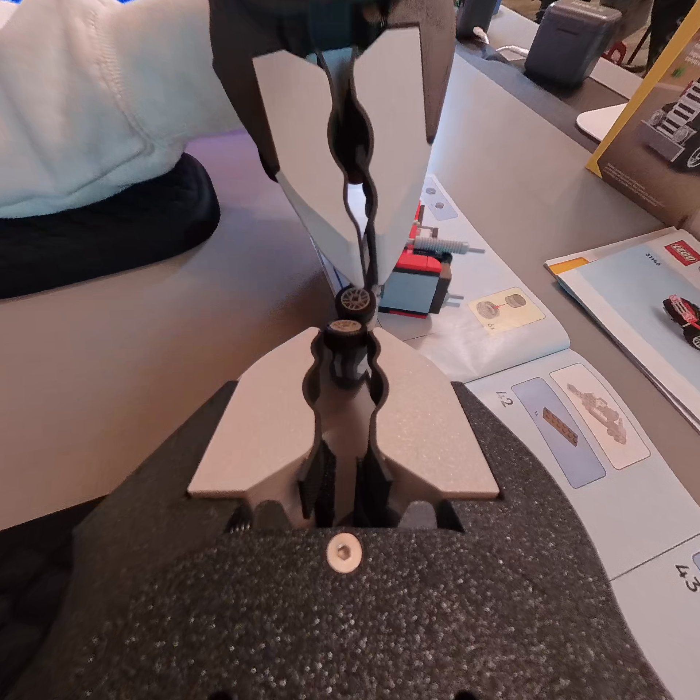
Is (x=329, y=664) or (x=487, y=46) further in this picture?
(x=487, y=46)

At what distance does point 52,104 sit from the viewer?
171mm

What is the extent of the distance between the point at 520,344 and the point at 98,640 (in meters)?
0.205

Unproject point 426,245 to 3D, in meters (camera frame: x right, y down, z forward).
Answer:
(0.043, -0.059, 0.165)

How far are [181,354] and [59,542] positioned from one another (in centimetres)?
9.7

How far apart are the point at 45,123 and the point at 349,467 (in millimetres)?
265

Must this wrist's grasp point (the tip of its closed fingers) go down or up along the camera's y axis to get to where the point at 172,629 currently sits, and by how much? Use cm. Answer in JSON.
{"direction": "down", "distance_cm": 4.8}

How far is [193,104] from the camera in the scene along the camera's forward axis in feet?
0.597

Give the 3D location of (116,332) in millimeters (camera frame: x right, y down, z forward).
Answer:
(-146, -11, 184)

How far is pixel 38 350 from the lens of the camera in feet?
0.581

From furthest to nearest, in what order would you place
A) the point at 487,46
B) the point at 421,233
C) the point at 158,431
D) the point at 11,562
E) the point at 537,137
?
the point at 487,46, the point at 537,137, the point at 421,233, the point at 158,431, the point at 11,562

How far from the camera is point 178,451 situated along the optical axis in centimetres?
7.1

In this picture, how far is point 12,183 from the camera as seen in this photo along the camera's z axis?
0.618 feet

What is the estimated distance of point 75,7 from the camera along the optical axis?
0.512ft

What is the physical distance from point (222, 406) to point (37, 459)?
0.141m

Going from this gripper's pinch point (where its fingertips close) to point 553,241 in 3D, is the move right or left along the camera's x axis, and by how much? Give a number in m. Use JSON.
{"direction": "right", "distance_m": 0.162}

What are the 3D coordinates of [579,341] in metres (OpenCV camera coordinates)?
(0.146, -0.005, 0.186)

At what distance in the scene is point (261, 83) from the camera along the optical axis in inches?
4.37

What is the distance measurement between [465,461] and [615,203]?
0.315 metres

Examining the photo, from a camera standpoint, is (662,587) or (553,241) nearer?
(662,587)

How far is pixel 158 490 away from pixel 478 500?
0.225 feet

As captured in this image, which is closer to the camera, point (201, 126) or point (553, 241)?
point (201, 126)

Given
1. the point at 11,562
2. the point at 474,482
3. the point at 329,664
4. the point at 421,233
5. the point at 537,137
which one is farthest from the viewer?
the point at 537,137

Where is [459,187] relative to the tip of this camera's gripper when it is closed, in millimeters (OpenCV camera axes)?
(101, -138, 120)

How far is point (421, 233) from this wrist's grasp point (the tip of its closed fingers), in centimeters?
8.3

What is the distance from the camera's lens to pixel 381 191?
115 mm

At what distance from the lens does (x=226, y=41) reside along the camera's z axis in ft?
0.359
